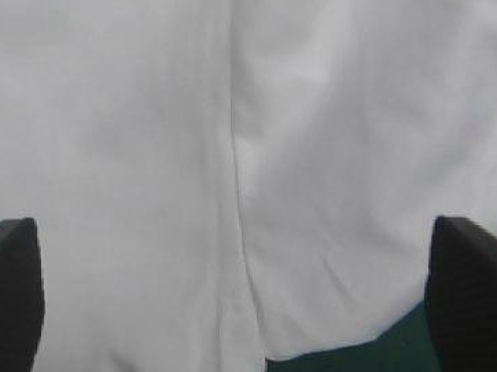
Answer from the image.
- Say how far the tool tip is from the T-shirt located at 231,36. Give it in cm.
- About 10.1 cm
